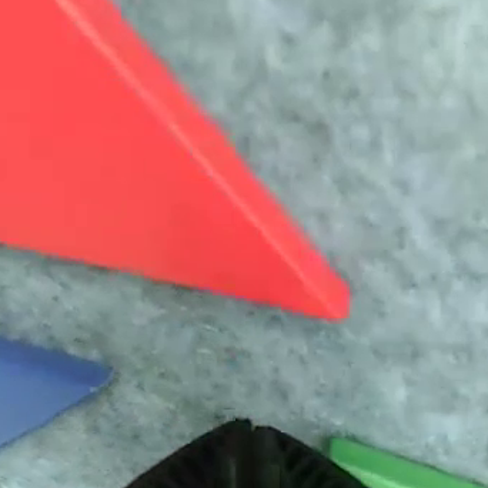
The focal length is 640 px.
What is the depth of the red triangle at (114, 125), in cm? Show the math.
Actual span ≈ 3.6 cm
Edge pixels: (83, 260), (136, 35)
Span in the image = √((136 - 83)² + (260 - 35)²) = 231 px
Depth = focal length × actual span / span in the image = 640 × 3.6 / 231 = 10.0 cm
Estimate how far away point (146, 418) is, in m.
0.133
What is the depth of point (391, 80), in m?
0.090
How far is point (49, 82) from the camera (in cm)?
8.6
